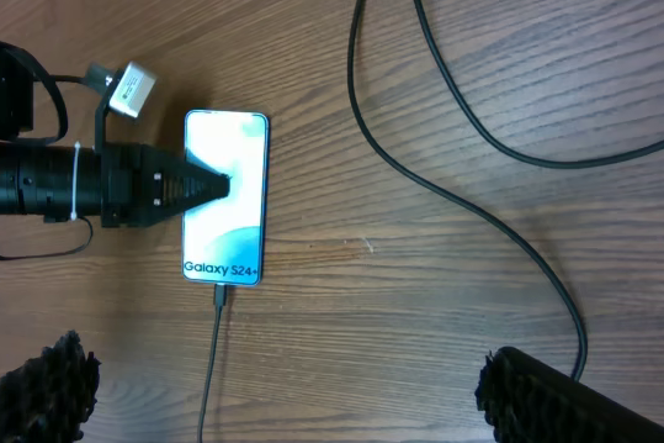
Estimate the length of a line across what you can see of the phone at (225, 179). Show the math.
Real size ~ 16.2 cm
Endpoints: (223, 283), (227, 111)
Apparent size = sqrt((227 - 223)**2 + (283 - 111)**2) = 172 px
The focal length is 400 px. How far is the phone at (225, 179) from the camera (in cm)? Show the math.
Distance = focal length * real size / apparent size = 400 * 16.2 / 172 = 37.7 cm
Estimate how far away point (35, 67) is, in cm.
30.4
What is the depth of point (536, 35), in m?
0.260
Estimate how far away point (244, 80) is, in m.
0.371
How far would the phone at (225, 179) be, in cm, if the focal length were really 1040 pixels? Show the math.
Distance = focal length * real size / apparent size = 1040 * 16.2 / 172 = 98.0 cm
